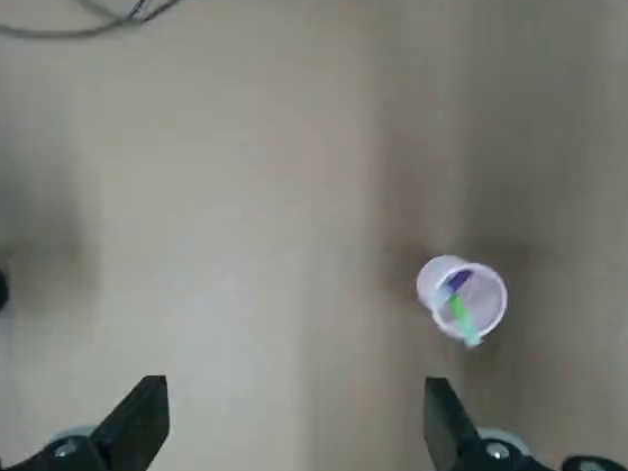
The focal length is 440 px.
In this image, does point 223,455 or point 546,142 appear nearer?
point 546,142

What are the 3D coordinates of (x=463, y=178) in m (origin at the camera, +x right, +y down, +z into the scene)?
(0.205, -0.079, 0.594)

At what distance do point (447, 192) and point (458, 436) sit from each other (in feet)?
1.723

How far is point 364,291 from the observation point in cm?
61.0

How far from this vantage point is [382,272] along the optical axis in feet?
1.992

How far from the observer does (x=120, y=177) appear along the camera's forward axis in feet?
1.952

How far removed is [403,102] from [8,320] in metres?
0.628

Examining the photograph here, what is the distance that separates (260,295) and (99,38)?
401mm

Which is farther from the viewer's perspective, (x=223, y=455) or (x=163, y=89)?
(x=223, y=455)

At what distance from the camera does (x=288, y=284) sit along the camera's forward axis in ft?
1.999

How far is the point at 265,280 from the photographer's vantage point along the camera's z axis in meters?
0.609

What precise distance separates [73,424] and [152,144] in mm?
419

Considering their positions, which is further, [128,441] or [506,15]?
[506,15]

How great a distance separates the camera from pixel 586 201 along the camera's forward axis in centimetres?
59.5

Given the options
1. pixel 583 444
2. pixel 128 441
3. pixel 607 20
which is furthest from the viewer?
pixel 583 444

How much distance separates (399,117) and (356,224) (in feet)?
0.507

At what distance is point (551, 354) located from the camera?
2.026 ft

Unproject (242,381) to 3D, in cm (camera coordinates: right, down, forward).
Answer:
(-10.3, 20.9, 62.2)

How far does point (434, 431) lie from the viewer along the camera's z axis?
0.124 meters

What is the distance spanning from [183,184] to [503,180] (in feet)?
1.437

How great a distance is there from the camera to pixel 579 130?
0.586 metres

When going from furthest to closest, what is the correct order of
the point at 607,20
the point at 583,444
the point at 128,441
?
the point at 583,444 → the point at 607,20 → the point at 128,441

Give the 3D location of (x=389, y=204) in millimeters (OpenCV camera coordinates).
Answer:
(103, -43, 598)
